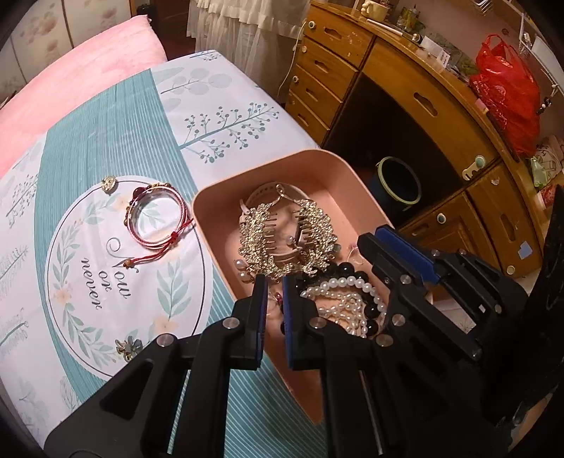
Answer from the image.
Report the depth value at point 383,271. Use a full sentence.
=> The camera sees point 383,271 at a depth of 0.115 m.
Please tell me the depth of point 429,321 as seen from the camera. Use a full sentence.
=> Point 429,321 sits 0.072 m from the camera.
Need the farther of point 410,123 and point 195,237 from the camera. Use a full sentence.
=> Seen from the camera, of point 410,123 and point 195,237 the further one is point 410,123.
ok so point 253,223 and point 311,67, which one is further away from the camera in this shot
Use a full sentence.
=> Of point 253,223 and point 311,67, the more distant from the viewpoint is point 311,67.
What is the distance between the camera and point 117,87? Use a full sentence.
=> From where the picture was taken, point 117,87 is about 0.242 m away.
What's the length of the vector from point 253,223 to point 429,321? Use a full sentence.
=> The 3D distance between point 253,223 and point 429,321 comes to 0.130 m.
